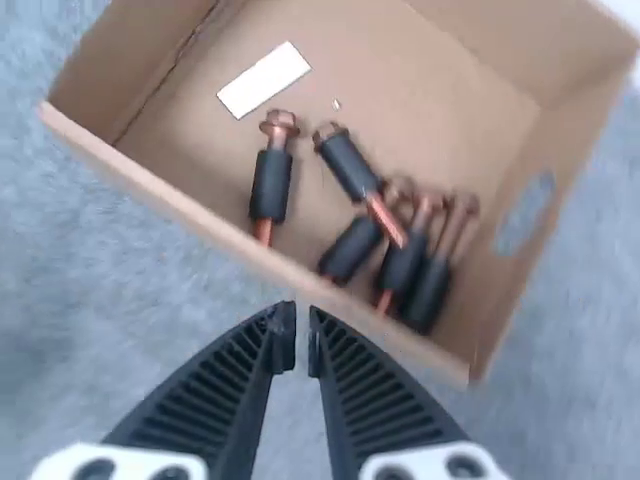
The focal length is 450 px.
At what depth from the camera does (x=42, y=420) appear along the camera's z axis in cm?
20.1

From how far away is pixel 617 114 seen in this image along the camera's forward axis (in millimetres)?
287

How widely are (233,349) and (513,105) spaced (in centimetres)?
23.6

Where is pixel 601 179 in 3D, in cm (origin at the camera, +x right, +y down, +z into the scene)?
(16.6, -3.7, 27.7)

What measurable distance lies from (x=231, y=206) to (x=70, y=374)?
0.11 m

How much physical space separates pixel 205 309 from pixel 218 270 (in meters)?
0.02

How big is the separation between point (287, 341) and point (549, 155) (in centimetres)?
18.6

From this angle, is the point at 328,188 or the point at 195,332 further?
the point at 328,188

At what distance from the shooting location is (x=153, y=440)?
3.18 inches

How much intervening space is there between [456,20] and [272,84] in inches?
4.43

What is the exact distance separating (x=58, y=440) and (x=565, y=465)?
0.837 feet

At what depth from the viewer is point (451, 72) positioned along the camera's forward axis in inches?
10.50

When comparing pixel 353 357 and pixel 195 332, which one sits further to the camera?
pixel 195 332

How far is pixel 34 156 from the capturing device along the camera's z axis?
0.704ft

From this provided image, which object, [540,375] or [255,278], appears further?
[540,375]

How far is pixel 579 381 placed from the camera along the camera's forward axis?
254 mm

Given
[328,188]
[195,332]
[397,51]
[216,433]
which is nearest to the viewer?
[216,433]

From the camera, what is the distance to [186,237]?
0.22 metres

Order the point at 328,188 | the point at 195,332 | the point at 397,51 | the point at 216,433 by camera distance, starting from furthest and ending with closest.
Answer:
the point at 397,51, the point at 328,188, the point at 195,332, the point at 216,433

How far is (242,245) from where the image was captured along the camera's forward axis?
0.16m

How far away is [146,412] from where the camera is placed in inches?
3.38

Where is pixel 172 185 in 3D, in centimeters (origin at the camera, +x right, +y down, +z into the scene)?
(-7.8, -2.7, 22.4)

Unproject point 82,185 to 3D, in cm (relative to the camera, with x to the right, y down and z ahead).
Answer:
(-11.9, -2.6, 21.7)
